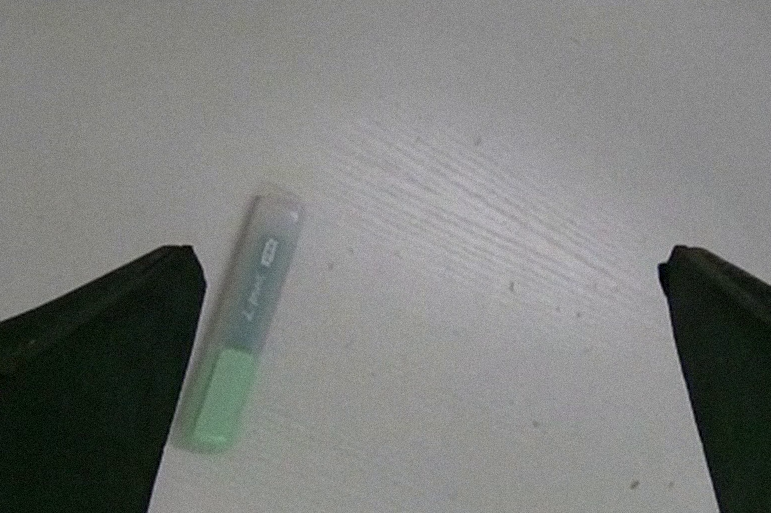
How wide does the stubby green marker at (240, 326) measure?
I'd put it at 0.024 m.
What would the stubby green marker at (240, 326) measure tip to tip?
Somewhere around 0.121 m.
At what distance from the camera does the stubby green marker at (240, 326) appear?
The camera is 0.352 m from the stubby green marker at (240, 326).
